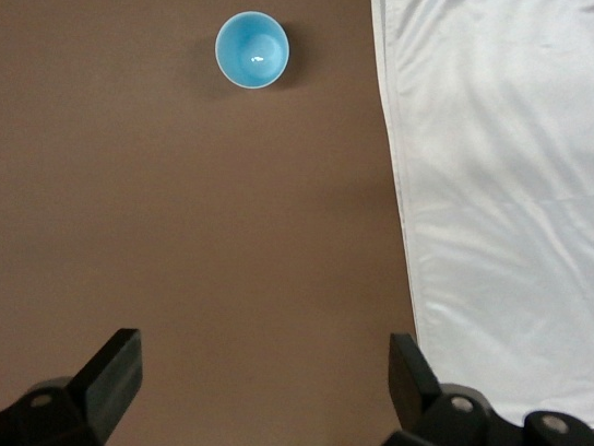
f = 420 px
- Exercise: find the lateral displacement from the fingertips to the blue cup near (252, 50).
1: 39 mm right 2: 39 mm left
- 2
- Determine the axial distance between the fingertips and the blue cup near (252, 50).
1: 3557 mm 2: 1667 mm 3: 366 mm 4: 781 mm
- 3
